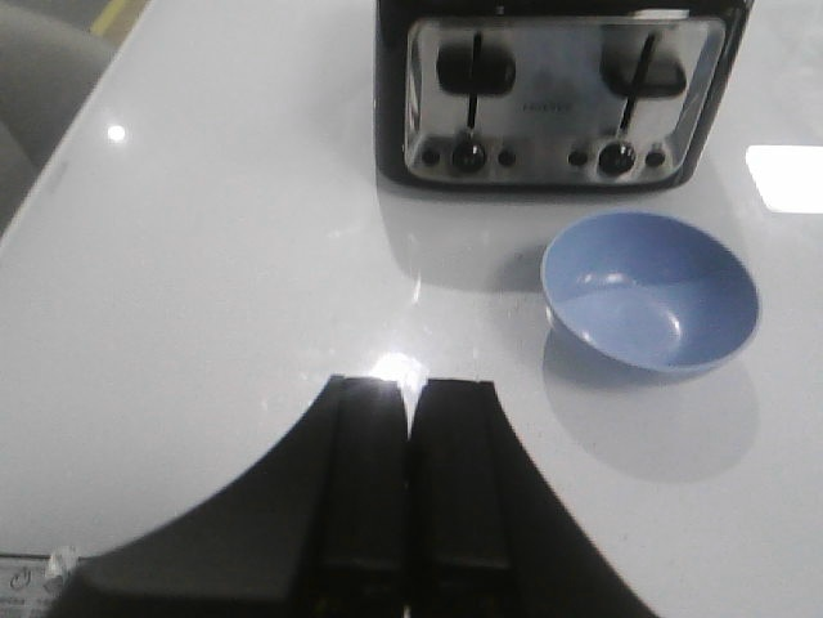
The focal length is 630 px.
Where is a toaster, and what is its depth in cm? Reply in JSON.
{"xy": [584, 95], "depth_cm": 46.2}
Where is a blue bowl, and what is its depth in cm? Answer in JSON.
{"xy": [638, 283], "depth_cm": 46.6}
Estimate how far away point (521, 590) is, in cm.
6.7
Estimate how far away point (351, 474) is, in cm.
8.8
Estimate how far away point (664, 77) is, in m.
0.435
